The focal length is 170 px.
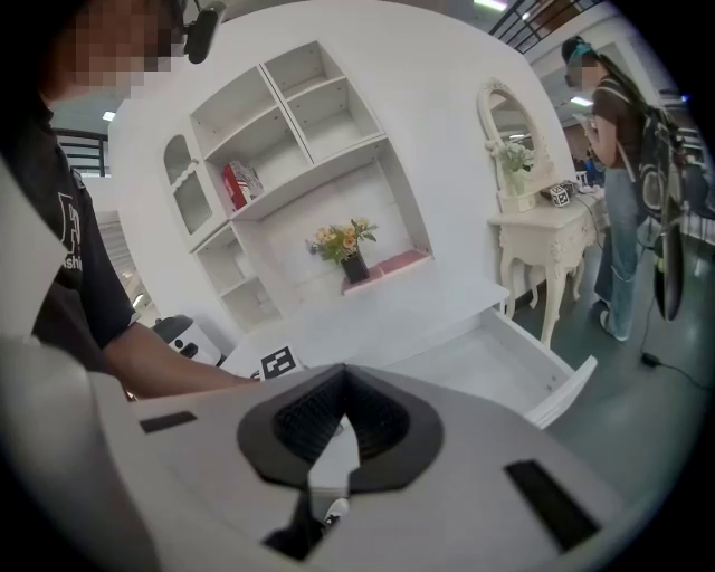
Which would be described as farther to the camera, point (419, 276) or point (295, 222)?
point (295, 222)

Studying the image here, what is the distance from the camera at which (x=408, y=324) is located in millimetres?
393

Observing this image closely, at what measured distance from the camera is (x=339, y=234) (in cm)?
56.1

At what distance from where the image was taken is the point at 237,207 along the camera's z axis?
63.1 centimetres

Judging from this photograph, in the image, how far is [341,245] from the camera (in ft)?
1.976

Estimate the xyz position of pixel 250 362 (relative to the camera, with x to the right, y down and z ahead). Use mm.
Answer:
(-365, 283, 525)

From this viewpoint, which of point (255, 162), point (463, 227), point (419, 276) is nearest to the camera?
point (419, 276)

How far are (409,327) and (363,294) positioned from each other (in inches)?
11.57

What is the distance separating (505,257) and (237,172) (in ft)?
4.852

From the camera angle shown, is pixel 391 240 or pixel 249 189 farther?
pixel 391 240

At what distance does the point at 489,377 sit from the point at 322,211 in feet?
2.930

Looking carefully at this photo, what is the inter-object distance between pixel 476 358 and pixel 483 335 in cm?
7.6

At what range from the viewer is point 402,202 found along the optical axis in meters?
0.706

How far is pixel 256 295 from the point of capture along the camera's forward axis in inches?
37.75

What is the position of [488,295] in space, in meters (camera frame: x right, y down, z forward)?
(0.321, 0.026, 0.332)

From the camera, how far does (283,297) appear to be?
0.780 m

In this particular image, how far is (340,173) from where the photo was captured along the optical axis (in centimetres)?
71.2
